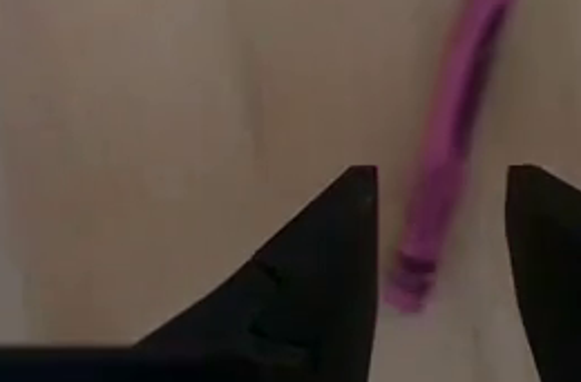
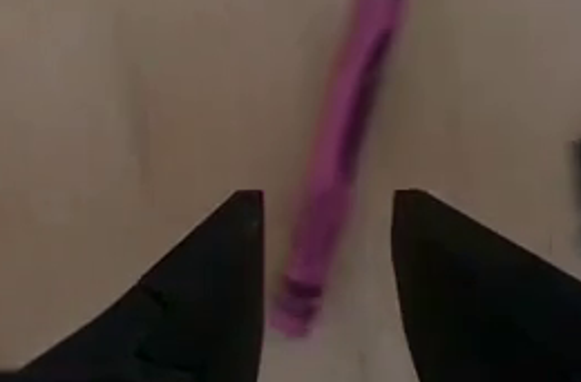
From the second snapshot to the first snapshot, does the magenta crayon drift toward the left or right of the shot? right
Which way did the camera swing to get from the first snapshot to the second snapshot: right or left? right
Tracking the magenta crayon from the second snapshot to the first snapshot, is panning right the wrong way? no
